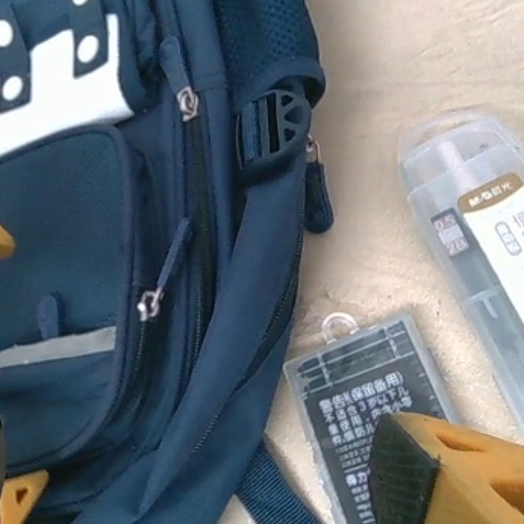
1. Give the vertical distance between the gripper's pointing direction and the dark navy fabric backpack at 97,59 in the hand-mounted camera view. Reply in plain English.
0.9 inches up in the tool frame.
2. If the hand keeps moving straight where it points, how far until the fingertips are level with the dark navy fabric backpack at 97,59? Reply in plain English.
Approx. 8.5 inches.
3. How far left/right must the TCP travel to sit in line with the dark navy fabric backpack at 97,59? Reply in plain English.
Probably 1.7 inches to the left.
